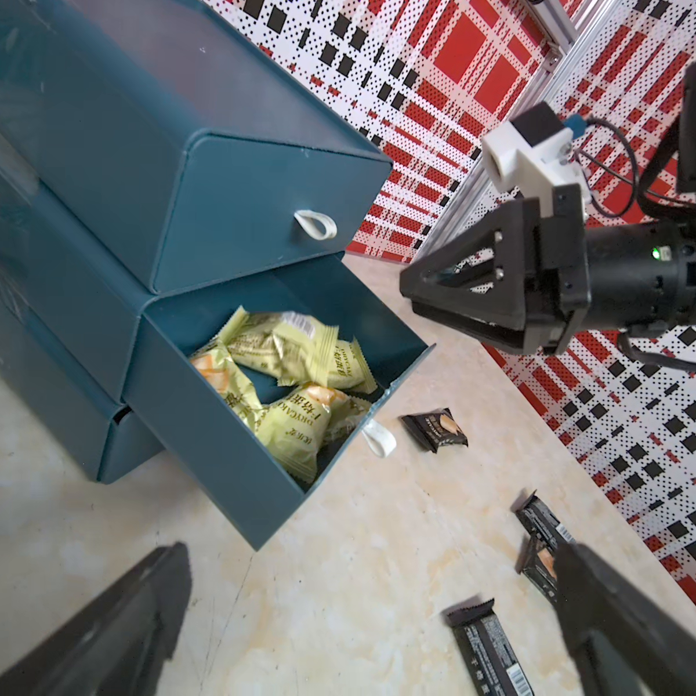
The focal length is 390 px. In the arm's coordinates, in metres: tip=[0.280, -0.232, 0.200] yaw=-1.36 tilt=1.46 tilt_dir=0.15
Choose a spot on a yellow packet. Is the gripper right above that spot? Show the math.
Yellow packet: pixel (348, 375)
Spot straight below the gripper: below the picture
Offset right in the picture ~ 0.037 m
Offset up in the picture ~ 0.197 m
Picture right, in the arm's axes = (cos(yaw), sin(yaw)) = (cos(-1.36), sin(-1.36)) = (0.209, -0.978)
Picture up, in the arm's axes = (-sin(yaw), cos(yaw)) = (0.978, 0.209)
Move = offset right * picture right + offset up * picture up = 0.037 * (0.209, -0.978) + 0.197 * (0.978, 0.209) = (0.200, 0.005) m
Target = tip + move = (0.280, -0.232) + (0.200, 0.005) = (0.480, -0.227) m
Distance to move = sqrt(0.200**2 + 0.005**2) = 0.200 m
Lined up (within 0.02 m)? 0.200 >= 0.02, so no
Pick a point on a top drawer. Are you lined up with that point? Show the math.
Top drawer: pixel (182, 143)
Spot straight below the gripper: below the picture
Offset right in the picture ~ -0.093 m
Offset up in the picture ~ 0.102 m
Picture right, in the arm's axes = (cos(yaw), sin(yaw)) = (cos(-1.36), sin(-1.36)) = (0.209, -0.978)
Picture up, in the arm's axes = (-sin(yaw), cos(yaw)) = (0.978, 0.209)
Move = offset right * picture right + offset up * picture up = -0.093 * (0.209, -0.978) + 0.102 * (0.978, 0.209) = (0.080, 0.112) m
Target = tip + move = (0.280, -0.232) + (0.080, 0.112) = (0.360, -0.120) m
Distance to move = sqrt(0.080**2 + 0.112**2) = 0.138 m
Lined up (within 0.02 m)? 0.138 >= 0.02, so no
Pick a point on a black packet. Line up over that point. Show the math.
Black packet: pixel (479, 636)
Spot straight below the gripper: below the picture
Offset right in the picture ~ 0.207 m
Offset up in the picture ~ 0.085 m
Picture right, in the arm's axes = (cos(yaw), sin(yaw)) = (cos(-1.36), sin(-1.36)) = (0.209, -0.978)
Picture up, in the arm's axes = (-sin(yaw), cos(yaw)) = (0.978, 0.209)
Move = offset right * picture right + offset up * picture up = 0.207 * (0.209, -0.978) + 0.085 * (0.978, 0.209) = (0.126, -0.185) m
Target = tip + move = (0.280, -0.232) + (0.126, -0.185) = (0.406, -0.417) m
Distance to move = sqrt(0.126**2 + (-0.185)**2) = 0.224 m
Lined up to begin with (within 0.02 m)? 0.224 >= 0.02, so no
